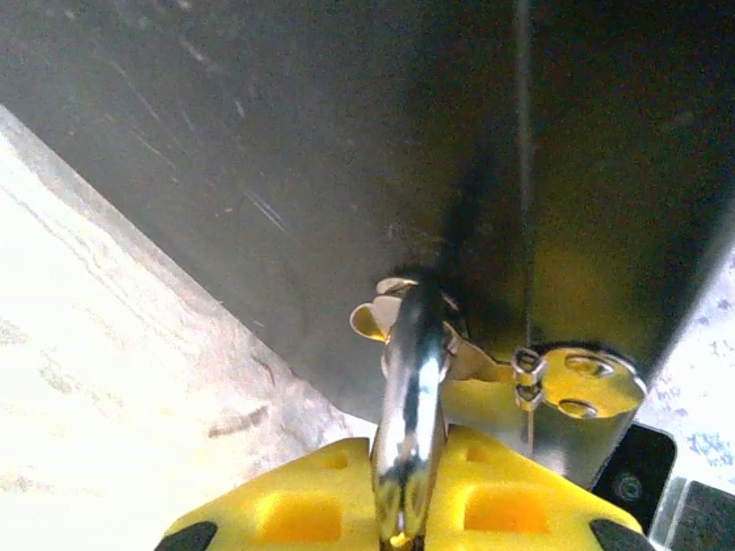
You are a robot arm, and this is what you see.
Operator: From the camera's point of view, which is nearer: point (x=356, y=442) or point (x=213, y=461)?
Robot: point (x=356, y=442)
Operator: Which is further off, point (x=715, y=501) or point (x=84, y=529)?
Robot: point (x=715, y=501)
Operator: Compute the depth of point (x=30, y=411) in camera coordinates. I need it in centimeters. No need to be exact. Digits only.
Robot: 9
